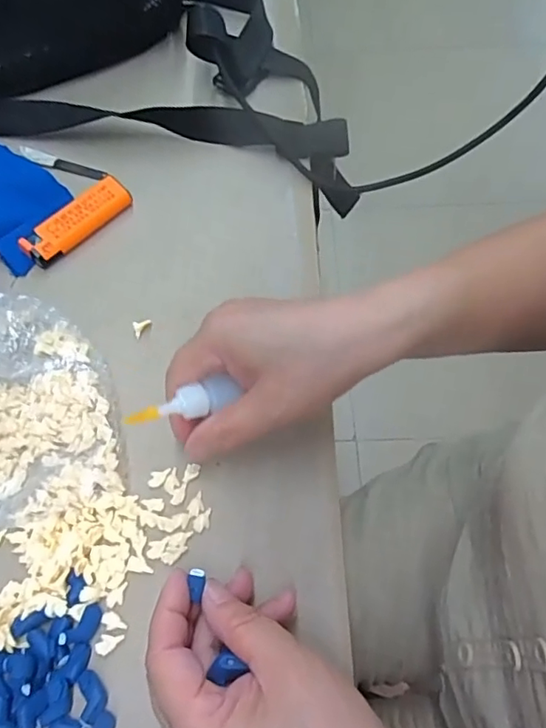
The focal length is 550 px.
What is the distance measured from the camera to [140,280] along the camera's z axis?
1.195 feet

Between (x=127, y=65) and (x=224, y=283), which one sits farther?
(x=127, y=65)

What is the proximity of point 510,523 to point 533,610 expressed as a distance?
0.036 m

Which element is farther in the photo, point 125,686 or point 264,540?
point 264,540

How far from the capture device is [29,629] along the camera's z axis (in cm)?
25.6

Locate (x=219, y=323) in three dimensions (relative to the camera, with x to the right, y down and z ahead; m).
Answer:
(-0.026, -0.019, 0.261)

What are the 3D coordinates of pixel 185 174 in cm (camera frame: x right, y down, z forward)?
(-6.6, -14.0, 41.8)

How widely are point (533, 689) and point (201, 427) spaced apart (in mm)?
185

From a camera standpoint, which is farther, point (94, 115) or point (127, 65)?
point (127, 65)

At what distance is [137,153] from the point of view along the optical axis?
42.5 cm

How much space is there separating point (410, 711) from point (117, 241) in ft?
1.295

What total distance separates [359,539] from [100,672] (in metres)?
0.210

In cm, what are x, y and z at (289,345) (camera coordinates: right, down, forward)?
(0.7, -0.8, 25.5)

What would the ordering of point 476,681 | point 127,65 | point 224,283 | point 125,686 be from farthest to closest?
point 127,65 > point 224,283 > point 476,681 > point 125,686

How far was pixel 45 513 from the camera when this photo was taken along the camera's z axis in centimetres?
28.6

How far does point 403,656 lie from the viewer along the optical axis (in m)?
0.396

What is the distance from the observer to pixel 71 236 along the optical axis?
37.2cm

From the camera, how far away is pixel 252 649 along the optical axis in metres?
0.219

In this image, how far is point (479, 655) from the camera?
27.7 cm

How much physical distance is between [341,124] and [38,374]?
0.929ft

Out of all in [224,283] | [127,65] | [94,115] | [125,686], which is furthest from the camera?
[127,65]

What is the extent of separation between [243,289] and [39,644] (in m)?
0.232

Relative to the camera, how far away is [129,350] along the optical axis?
0.333 m
